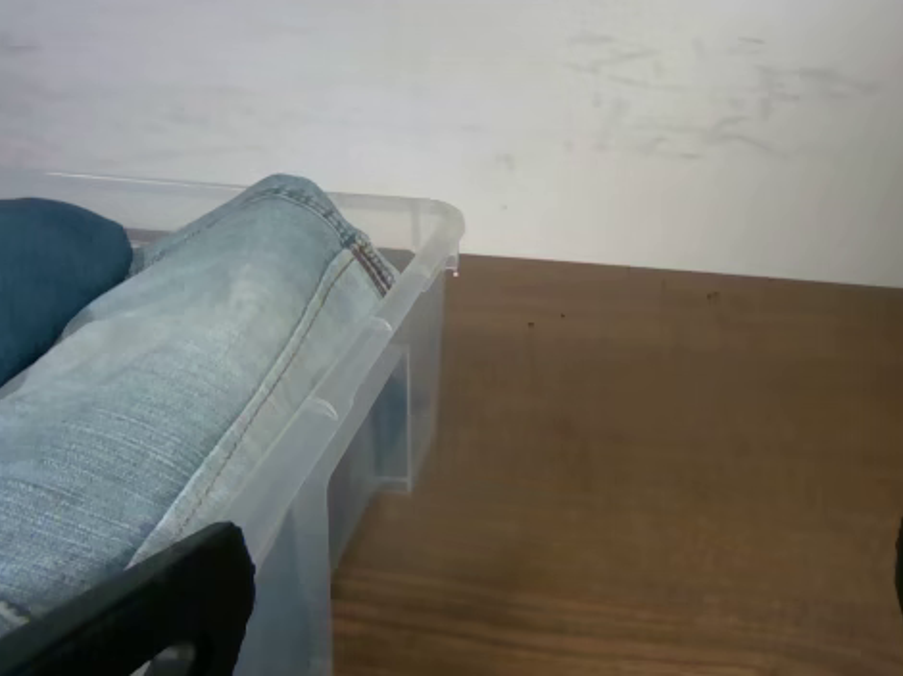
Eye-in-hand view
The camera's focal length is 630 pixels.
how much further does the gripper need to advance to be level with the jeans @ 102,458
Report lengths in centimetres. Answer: 7.7 centimetres
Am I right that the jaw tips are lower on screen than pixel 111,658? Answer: No
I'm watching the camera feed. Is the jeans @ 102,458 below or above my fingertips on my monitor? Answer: Above
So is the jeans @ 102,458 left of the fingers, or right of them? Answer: Left
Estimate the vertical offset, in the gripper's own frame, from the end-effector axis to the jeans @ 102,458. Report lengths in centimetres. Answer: 4.0 centimetres down
